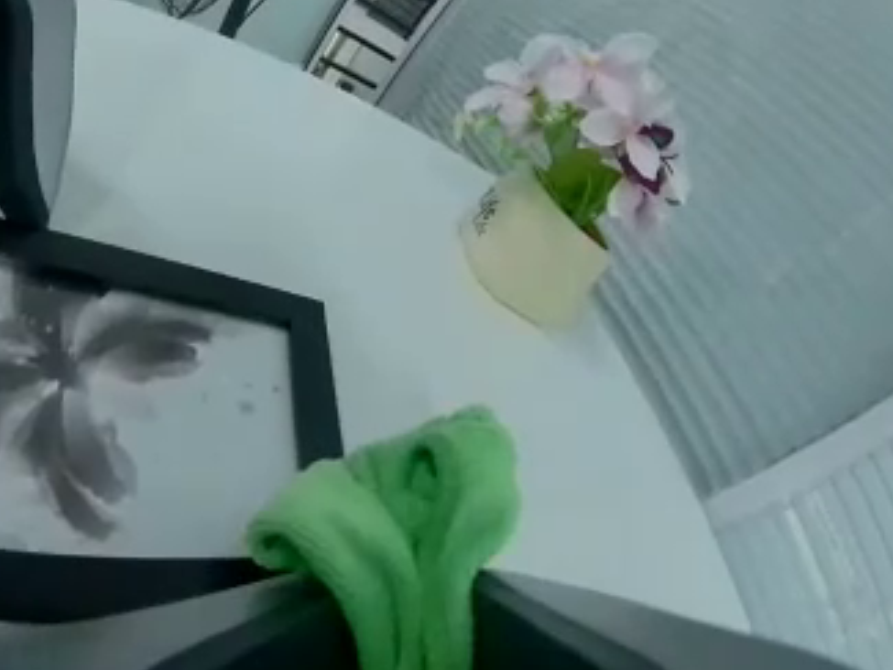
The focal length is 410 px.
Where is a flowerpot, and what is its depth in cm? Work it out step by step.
Position in the image: (526, 248)
Opposite edges: (493, 292), (569, 221)
Apparent span = √((569 - 493)² + (292 - 221)²) = 104 px
True span ≈ 7.2 cm
Distance from the camera = focal length × true span / apparent span = 410 × 7.2 / 104 = 28.4 cm
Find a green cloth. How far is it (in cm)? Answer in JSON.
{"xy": [397, 528], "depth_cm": 9.8}
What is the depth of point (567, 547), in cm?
18.9
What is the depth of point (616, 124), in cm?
19.8
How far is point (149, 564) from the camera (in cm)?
8.0
